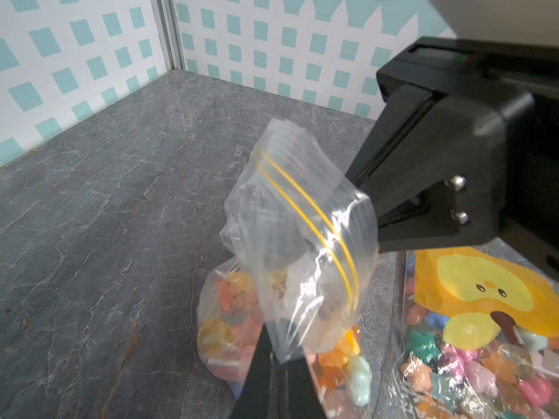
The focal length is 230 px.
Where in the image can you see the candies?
[229,318]

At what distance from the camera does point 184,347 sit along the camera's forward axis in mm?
191

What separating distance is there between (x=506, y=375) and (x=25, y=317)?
38.7cm

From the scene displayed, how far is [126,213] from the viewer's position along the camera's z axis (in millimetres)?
265

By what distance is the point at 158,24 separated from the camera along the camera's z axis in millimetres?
489

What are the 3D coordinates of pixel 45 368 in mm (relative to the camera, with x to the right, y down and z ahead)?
(-172, 109, 174)

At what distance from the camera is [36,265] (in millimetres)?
218

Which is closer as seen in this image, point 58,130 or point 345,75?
point 58,130

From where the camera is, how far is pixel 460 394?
7.13 inches

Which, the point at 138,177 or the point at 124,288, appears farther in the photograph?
the point at 138,177

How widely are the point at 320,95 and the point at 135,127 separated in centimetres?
36.9

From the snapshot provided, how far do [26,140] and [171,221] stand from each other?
0.284 metres

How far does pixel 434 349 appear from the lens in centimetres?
19.6

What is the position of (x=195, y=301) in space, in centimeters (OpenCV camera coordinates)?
(-7.6, 7.7, 21.4)

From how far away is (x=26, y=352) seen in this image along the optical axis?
0.585ft

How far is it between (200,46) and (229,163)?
359 millimetres

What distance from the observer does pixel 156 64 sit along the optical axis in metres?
0.520

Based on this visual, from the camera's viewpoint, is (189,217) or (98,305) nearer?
(98,305)
